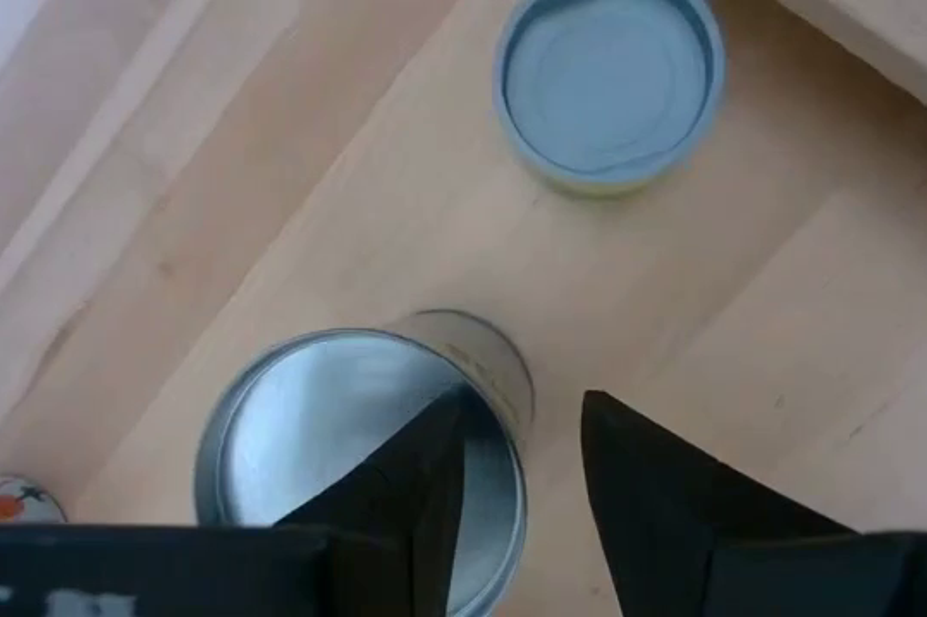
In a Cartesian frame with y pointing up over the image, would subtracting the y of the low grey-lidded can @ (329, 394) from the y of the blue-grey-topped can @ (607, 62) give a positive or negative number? Positive.
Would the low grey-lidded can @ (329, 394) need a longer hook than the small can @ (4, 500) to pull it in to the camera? No.
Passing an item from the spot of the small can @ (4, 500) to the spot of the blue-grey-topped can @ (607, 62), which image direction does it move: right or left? Right.
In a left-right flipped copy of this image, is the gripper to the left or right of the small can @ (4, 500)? Left.
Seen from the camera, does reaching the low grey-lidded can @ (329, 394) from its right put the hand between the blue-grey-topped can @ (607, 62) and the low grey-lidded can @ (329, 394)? Yes.
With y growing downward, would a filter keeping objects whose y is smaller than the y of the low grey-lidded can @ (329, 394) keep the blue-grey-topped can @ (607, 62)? Yes.
